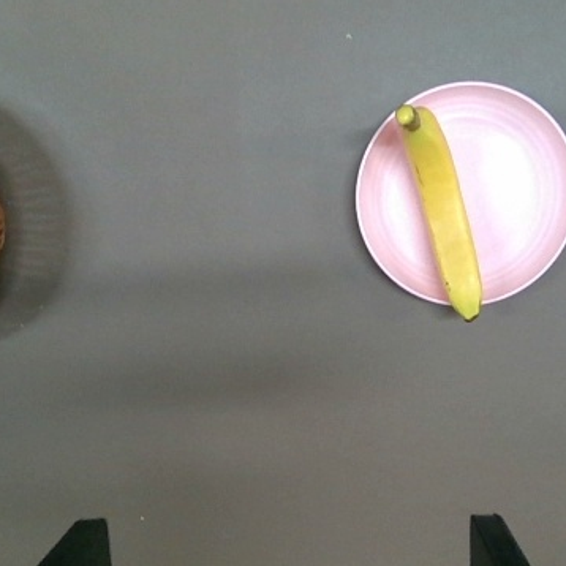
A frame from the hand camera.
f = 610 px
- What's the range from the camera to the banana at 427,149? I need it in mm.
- 497 mm
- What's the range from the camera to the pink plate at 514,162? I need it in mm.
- 549 mm
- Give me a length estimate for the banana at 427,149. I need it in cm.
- 18.7 cm
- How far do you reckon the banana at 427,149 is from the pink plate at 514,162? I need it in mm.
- 101 mm
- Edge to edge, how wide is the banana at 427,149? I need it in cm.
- 3.3 cm
